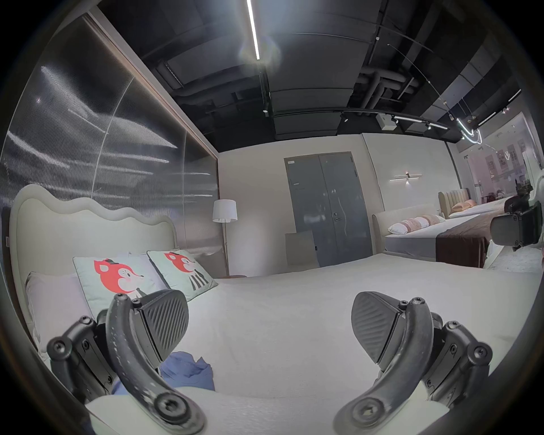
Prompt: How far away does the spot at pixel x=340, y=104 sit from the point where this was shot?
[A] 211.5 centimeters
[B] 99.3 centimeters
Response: A

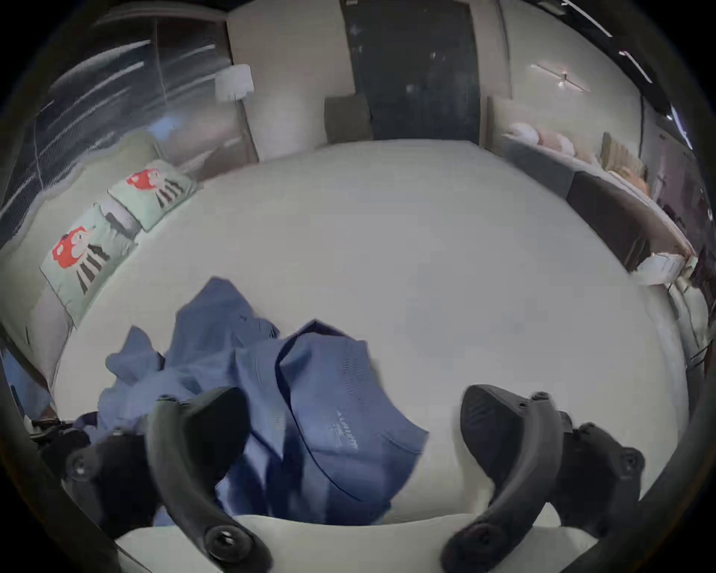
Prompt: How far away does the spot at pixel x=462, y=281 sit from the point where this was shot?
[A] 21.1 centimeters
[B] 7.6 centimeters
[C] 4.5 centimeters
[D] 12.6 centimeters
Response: A

